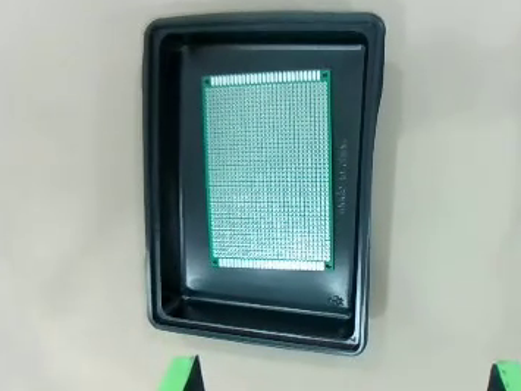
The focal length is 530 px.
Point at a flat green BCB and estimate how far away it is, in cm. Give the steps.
Location: (267, 171)
Endpoints: (266, 72), (269, 267)
Apparent size = √((269 - 266)² + (267 - 72)²) = 195 px
True size ≈ 11.9 cm
Distance = focal length × true size / apparent size = 530 × 11.9 / 195 = 32.3 cm
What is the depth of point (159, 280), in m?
0.312
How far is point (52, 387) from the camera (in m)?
0.378
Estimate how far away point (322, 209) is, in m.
0.311
